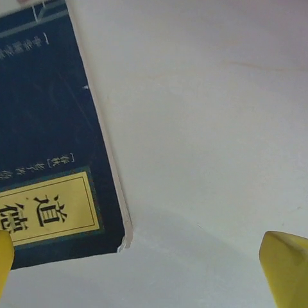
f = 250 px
I'd like the distance from the camera to the navy book at [12, 128]. Answer: about 4.9 inches
The table at [224, 115] — depth? Answer: about 5.3 inches
Between point [209, 28] and point [7, 240], which is at greater depth? Answer: point [209, 28]
In this picture, how far from the camera is point [266, 281]? Answer: about 5.9 inches
